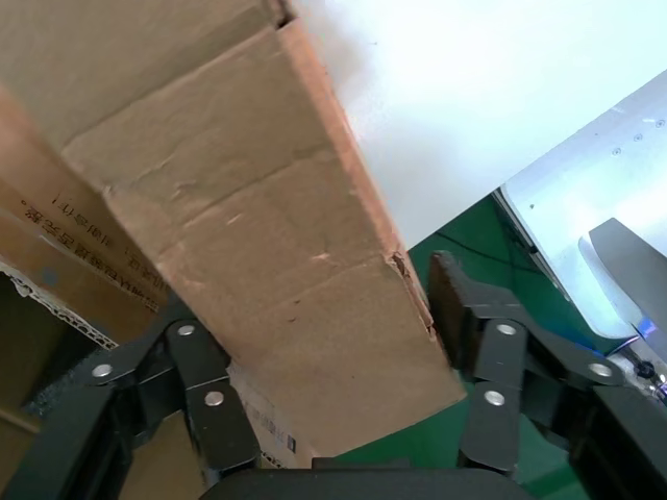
Prompt: How far does the spot at pixel (663,35) lie from the point of view of this shot? Tell me briefly.
Response: Looks like 36.0 cm.

Prompt: If you measured from the camera, would the spot at pixel (593,165) or the spot at pixel (235,324) be closer? Tell me briefly.
Response: The spot at pixel (235,324) is closer.

Prompt: How far is the spot at pixel (561,68) beyond the spot at pixel (16,135) as seen from the camera? Tell me briefly.
Response: Roughly 18.0 cm.

Prompt: Estimate how far from the lens the spot at pixel (128,249) is. Tell me briefly.
Response: 20.4 cm.

Prompt: What is the distance between the spot at pixel (561,68) and the spot at pixel (593,165), measured point to point? Tell me briefly.
Response: About 48.2 cm apart.

Prompt: Estimate how far from the lens the spot at pixel (317,339) is. Tell me briefly.
Response: Roughly 12.7 cm from the viewpoint.

Prompt: If you stretched a string from the spot at pixel (16,135) straight to the spot at pixel (128,249), how long would it be? Tell me briefly.
Response: 6.6 cm or so.

